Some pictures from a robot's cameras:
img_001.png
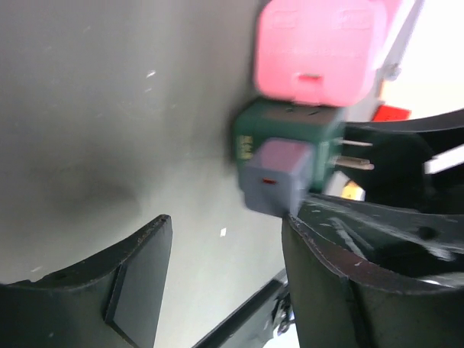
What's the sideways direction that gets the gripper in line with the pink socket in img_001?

Right

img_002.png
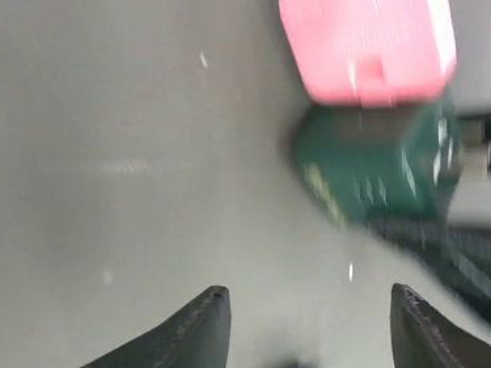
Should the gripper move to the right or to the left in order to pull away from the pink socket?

Left

